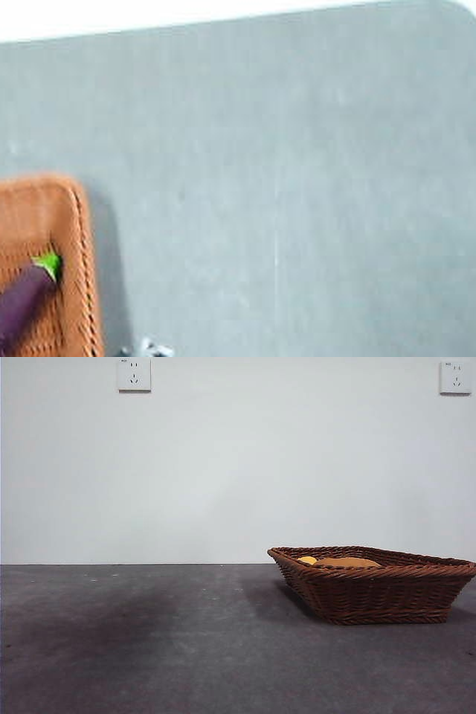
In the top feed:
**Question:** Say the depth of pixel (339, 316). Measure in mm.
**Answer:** about 618 mm

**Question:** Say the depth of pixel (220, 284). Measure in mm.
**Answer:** about 634 mm

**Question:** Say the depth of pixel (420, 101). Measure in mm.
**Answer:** about 806 mm

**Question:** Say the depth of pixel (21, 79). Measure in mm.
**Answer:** about 807 mm

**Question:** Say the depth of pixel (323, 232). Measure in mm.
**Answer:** about 680 mm

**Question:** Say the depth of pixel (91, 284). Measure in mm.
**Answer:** about 554 mm

